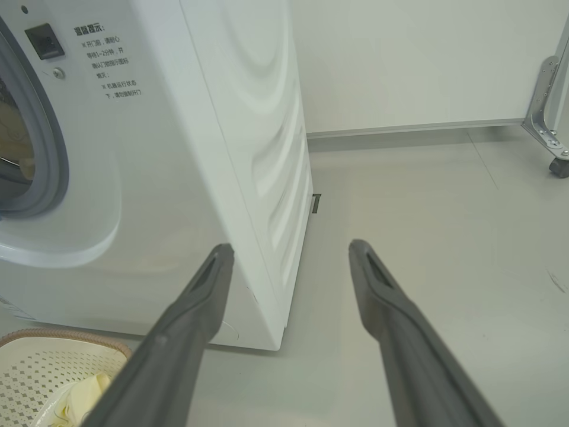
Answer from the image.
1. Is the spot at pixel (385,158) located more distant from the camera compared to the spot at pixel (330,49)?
yes
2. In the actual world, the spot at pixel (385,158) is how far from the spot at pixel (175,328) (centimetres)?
about 86.1 cm
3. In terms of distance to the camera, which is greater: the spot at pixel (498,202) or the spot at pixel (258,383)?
the spot at pixel (498,202)
